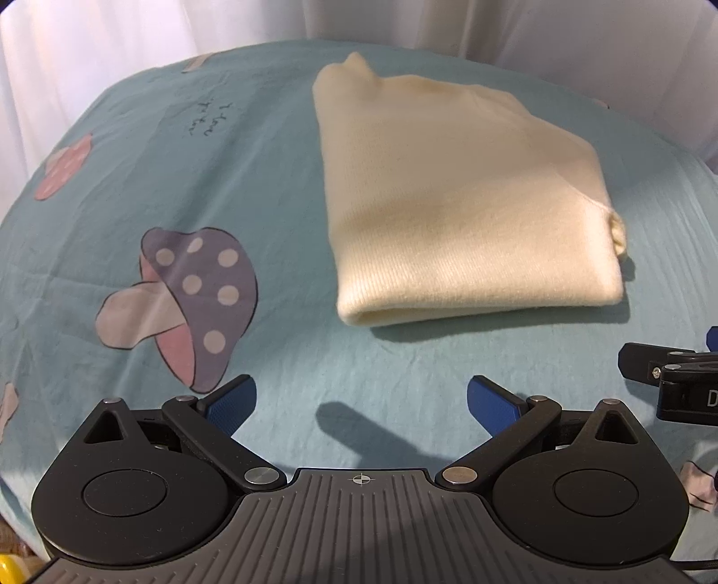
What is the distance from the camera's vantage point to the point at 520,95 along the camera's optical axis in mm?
327

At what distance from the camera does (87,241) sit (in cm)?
23.7

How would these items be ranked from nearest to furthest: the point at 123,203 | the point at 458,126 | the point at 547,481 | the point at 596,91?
the point at 547,481 < the point at 458,126 < the point at 123,203 < the point at 596,91

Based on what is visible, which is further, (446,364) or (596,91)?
(596,91)

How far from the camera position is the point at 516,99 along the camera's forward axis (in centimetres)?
32.2

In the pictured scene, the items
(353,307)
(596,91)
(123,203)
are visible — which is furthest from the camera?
(596,91)

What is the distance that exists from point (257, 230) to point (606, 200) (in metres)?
0.27

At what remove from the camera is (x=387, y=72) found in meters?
0.34

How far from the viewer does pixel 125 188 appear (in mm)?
267

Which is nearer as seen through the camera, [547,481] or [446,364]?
[547,481]

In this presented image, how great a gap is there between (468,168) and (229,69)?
37.7 cm

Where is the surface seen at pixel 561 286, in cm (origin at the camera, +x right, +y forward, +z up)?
(11.8, 17.3, 0.6)

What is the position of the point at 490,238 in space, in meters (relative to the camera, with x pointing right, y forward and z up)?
(0.075, 0.183, 0.033)

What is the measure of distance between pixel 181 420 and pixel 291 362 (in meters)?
0.11

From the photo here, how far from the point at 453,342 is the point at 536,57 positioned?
517mm

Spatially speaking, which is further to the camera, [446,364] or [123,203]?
[123,203]

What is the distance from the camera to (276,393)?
18.1 centimetres

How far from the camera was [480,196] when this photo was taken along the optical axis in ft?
0.61

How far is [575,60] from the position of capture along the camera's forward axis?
1.219 feet

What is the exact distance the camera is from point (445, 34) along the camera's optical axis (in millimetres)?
364

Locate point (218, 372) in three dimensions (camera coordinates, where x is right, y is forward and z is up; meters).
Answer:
(-0.084, 0.186, -0.045)

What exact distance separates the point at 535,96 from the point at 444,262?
33.0 centimetres

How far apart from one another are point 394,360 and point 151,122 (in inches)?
15.58
